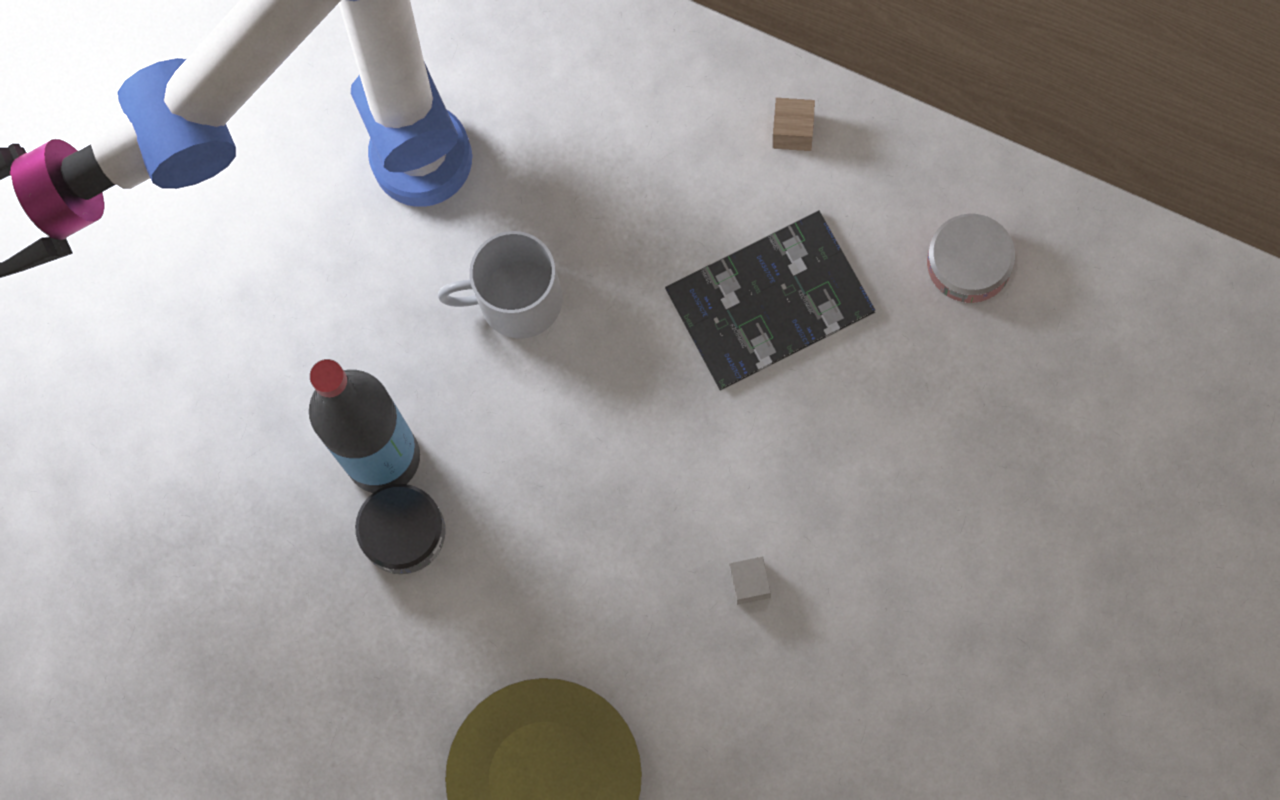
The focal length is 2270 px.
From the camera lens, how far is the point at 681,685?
2.189m

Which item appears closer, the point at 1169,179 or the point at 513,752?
the point at 513,752

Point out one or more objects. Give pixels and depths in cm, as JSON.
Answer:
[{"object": "bottle", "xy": [361, 426], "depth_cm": 205.4}]

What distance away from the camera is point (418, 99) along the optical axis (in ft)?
7.012

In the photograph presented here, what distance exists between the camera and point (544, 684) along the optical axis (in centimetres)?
218.1

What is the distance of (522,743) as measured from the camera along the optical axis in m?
2.179

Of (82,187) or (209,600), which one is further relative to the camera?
(209,600)

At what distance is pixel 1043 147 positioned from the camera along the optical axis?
295.4cm

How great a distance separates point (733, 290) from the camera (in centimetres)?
228.0

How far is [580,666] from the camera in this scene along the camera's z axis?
219.9 cm

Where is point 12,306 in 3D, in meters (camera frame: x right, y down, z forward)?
(-0.642, -0.096, 2.325)

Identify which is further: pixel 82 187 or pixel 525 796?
pixel 525 796

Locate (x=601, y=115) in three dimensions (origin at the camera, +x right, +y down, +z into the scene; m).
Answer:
(-0.040, -0.293, 2.345)

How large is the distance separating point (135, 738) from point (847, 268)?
0.838m

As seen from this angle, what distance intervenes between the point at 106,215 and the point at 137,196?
3.7 centimetres

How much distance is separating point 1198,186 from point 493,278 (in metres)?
1.081

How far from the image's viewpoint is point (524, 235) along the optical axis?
2.223 m

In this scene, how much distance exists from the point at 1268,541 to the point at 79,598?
1162mm
